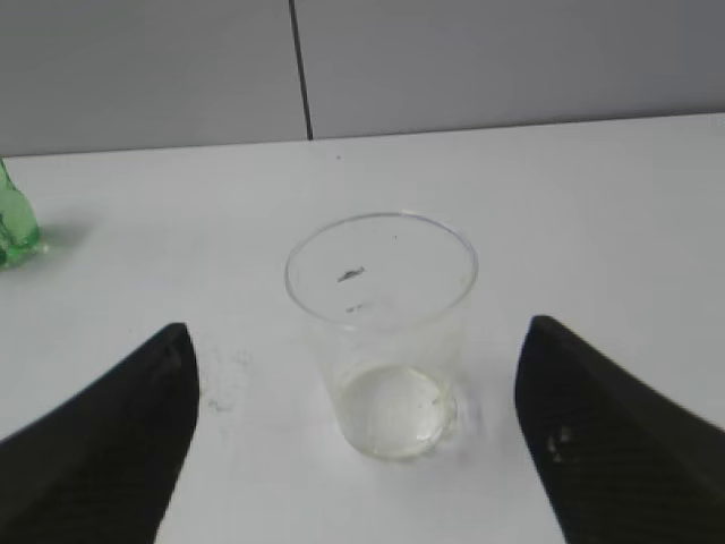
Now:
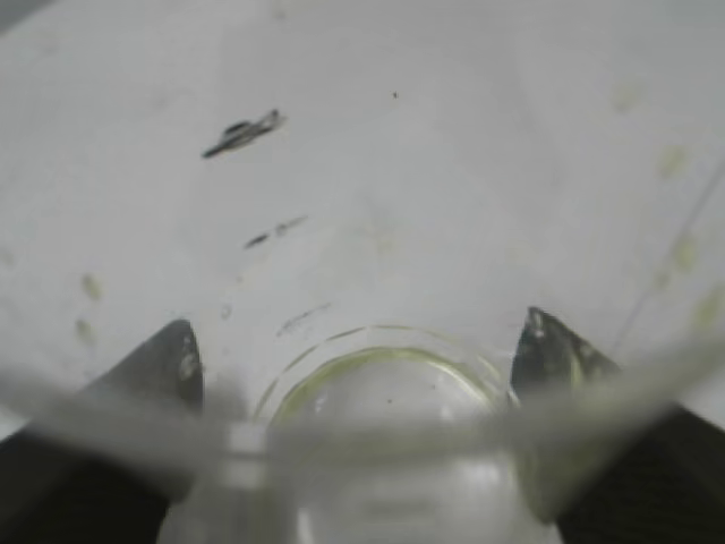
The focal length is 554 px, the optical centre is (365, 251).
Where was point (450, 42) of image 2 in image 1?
[424, 206]
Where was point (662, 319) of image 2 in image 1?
[505, 345]
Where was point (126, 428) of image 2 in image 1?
on the gripper
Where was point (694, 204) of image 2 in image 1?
[533, 294]
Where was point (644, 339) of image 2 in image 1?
[495, 353]
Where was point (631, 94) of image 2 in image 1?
[515, 238]
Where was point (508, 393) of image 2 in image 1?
[434, 375]
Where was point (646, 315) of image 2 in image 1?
[499, 343]
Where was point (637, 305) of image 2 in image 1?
[496, 339]
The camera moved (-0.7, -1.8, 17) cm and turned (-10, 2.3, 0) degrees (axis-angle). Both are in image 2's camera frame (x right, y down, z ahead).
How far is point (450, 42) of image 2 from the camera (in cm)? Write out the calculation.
Match in image 1: (424, 206)
Lens distortion: small
With the camera's turn undone = (424, 206) rotated by (10, -2.3, 0) degrees = (403, 107)
Parallax in y = 107 − 42 = 65 px
Pixels from centre = 107 − 251 = -144 px
Depth = (focal length × move down − pixels from centre × move ahead) / parallax = (554 × (-1.8) − (-144) × 17) / 65 = (-997.2 − (-2448)) / 65 = 1450.8 / 65 = 22.3 cm
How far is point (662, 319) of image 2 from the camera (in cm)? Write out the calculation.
Match in image 1: (505, 345)
Lens distortion: small
With the camera's turn undone = (505, 345) rotated by (10, -2.3, 0) degrees = (480, 247)
Parallax in x = 480 − 662 = -182 px
Pixels from centre = 480 − 365 = 115 px
Depth = (focal length × move right − pixels from centre × move ahead) / parallax = (554 × (-0.7) − 115 × 17) / (-182) = (-387.8 − 1955) / (-182) = -2342.8 / (-182) = 12.9 cm
